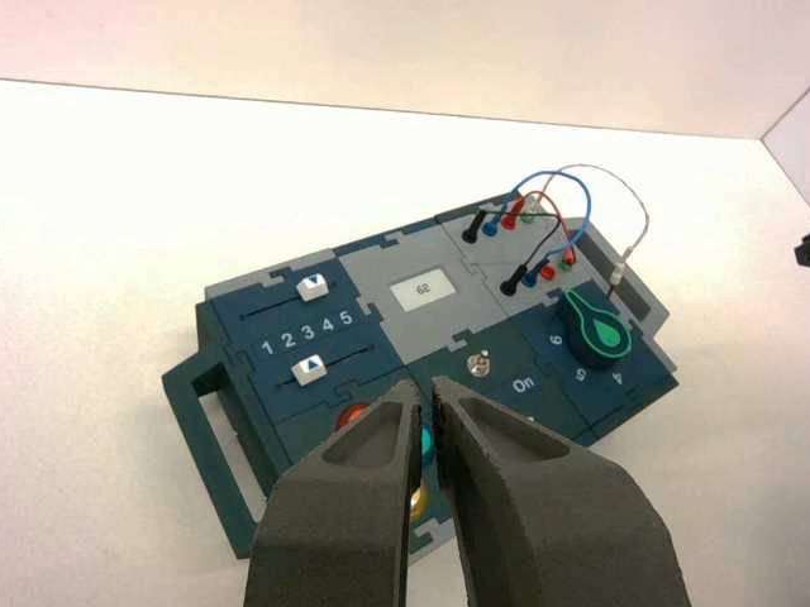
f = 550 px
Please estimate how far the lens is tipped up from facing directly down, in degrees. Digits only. 36
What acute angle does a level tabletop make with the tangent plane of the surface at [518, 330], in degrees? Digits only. 1
